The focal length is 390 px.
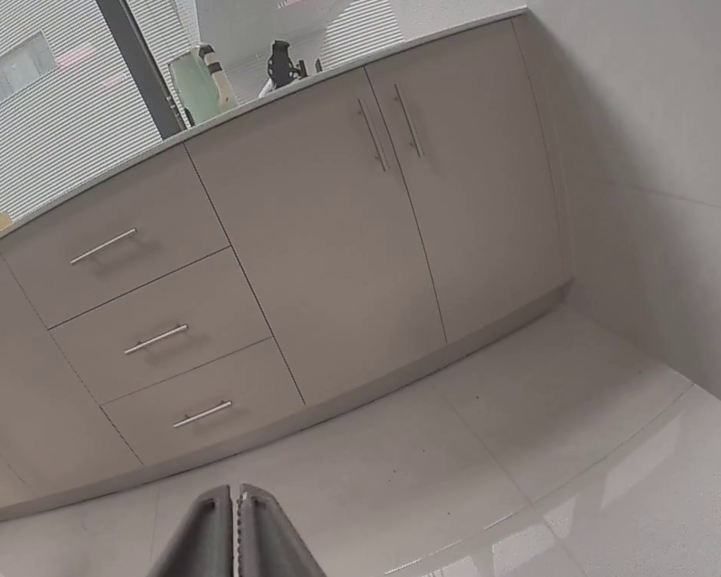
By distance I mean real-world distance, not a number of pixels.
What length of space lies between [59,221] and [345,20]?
1066 mm

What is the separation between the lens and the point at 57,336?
66.8 centimetres

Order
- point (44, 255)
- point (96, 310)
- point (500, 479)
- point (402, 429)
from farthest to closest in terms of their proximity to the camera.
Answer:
point (402, 429), point (500, 479), point (96, 310), point (44, 255)

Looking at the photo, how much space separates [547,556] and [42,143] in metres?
1.617

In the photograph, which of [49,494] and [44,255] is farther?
[49,494]

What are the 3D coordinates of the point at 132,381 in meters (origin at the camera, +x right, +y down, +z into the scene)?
(-0.495, 0.215, 0.766)

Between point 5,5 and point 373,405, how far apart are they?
1631 mm

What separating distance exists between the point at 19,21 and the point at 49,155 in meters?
0.453

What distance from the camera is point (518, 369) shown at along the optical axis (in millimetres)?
1033

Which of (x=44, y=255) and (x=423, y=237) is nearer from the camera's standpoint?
(x=44, y=255)

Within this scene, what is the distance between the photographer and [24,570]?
0.669 m

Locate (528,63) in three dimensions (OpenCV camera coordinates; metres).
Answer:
(0.404, -0.487, 0.831)

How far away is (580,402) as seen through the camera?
2.885 feet

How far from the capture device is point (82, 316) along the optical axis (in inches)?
26.61

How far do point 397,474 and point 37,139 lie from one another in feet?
4.544

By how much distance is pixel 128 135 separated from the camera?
39.42 inches

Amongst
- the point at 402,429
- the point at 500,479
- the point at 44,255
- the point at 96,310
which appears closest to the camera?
the point at 44,255

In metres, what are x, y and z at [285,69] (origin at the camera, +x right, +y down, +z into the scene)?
(-0.176, -0.601, 0.990)

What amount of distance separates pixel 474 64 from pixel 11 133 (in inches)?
51.98

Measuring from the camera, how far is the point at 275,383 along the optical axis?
0.890m

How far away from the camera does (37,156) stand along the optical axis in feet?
2.998

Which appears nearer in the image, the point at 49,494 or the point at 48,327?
the point at 48,327

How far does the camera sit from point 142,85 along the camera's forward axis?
918mm
